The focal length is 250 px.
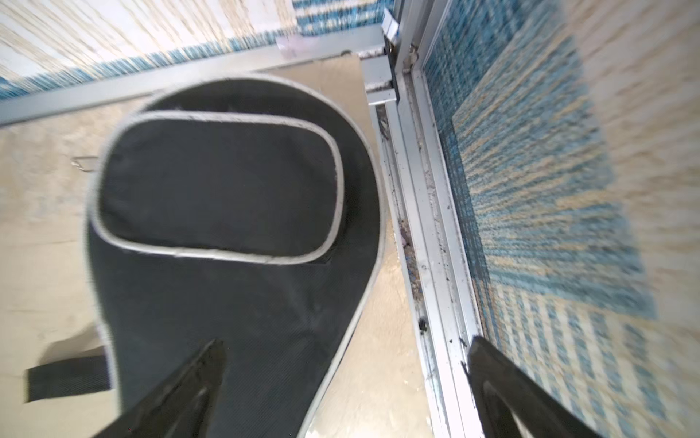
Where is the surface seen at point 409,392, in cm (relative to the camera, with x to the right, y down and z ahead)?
(4.6, 11.9, 17.8)

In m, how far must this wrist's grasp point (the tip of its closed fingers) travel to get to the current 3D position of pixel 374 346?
0.10

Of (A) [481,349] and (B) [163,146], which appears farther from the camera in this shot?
(B) [163,146]

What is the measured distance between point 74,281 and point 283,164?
0.608 feet

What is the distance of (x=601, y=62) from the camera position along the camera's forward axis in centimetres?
9.0

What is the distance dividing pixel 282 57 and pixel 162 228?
0.17m

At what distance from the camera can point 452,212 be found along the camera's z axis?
0.23 metres

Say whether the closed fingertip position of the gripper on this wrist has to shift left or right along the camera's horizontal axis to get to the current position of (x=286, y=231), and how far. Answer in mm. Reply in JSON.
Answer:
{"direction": "left", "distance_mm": 36}

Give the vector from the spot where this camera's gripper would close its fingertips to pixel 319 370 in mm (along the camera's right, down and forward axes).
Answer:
(-17, 34, 50)

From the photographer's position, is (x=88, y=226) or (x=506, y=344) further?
(x=506, y=344)

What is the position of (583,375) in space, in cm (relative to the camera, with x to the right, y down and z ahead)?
(12.0, 7.5, 12.4)

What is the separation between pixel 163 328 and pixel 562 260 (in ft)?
0.74

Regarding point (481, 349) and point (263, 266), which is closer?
point (481, 349)

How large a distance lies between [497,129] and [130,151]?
23.1cm

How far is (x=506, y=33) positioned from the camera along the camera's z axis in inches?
5.25

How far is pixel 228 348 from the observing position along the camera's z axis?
0.478 feet

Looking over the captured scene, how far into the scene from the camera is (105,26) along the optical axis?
0.19 metres

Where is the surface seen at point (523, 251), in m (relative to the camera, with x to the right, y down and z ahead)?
(0.110, 0.020, 0.152)

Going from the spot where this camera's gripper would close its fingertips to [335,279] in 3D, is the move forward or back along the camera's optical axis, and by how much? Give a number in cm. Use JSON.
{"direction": "forward", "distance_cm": 5.7}

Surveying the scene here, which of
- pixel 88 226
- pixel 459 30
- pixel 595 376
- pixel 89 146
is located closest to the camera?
pixel 595 376

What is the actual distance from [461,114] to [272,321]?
196mm

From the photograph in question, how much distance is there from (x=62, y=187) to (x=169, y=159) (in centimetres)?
12.1

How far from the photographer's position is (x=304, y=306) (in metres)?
0.15

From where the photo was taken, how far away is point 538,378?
159 mm

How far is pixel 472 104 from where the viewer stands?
0.18m

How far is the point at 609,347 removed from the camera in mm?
107

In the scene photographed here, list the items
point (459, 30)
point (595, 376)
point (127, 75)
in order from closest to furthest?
point (595, 376) < point (459, 30) < point (127, 75)
